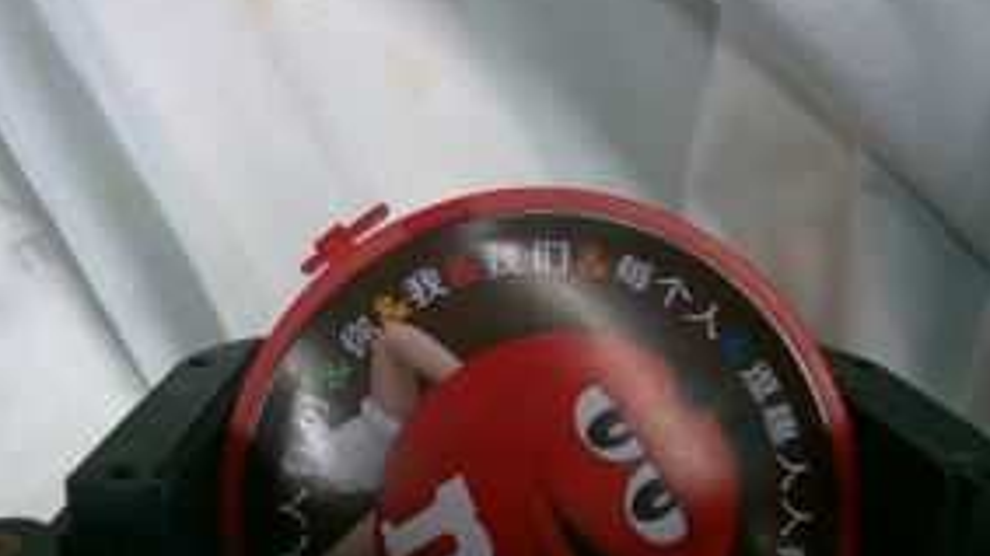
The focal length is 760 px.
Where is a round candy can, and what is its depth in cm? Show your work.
Pixel: (536, 445)
Opposite edges: (225, 473), (851, 473)
Size in pixels = 851 − 225 = 626 px
Physical size ≈ 5.5 cm
Depth = focal length × physical size / size in pixels = 760 × 5.5 / 626 = 6.7 cm
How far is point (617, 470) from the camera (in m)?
0.064
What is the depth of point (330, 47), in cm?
14.8
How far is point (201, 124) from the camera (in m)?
0.148
